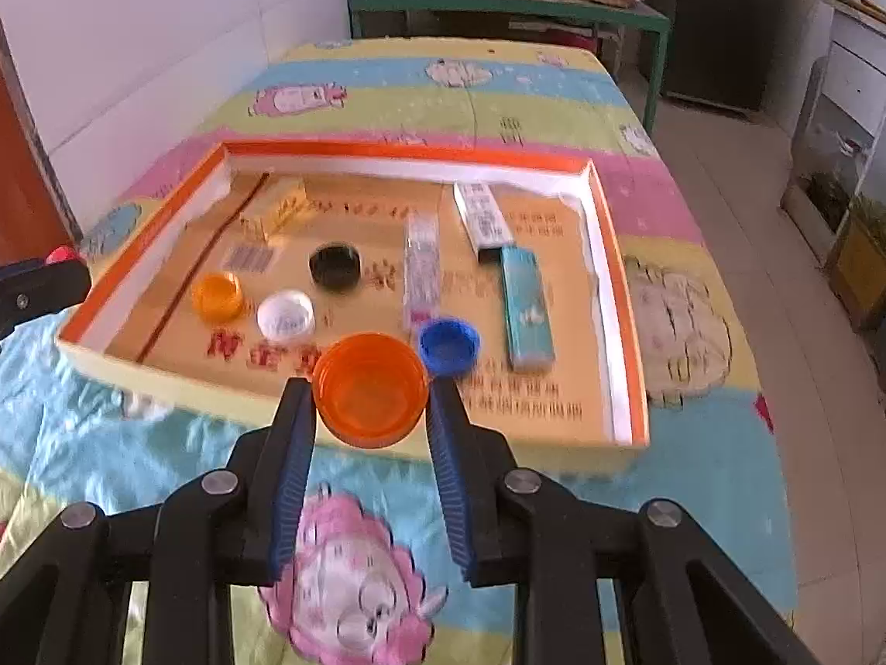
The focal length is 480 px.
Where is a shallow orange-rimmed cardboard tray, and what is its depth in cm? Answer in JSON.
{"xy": [139, 336], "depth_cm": 26.4}
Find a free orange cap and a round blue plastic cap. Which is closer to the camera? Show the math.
Free orange cap: pixel (371, 385), depth ≈ 12.3 cm
Round blue plastic cap: pixel (448, 343), depth ≈ 23.8 cm
Depths: 12.3 < 23.8
Answer: free orange cap
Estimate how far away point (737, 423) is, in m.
0.186
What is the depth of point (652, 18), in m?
0.889
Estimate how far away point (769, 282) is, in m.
0.929
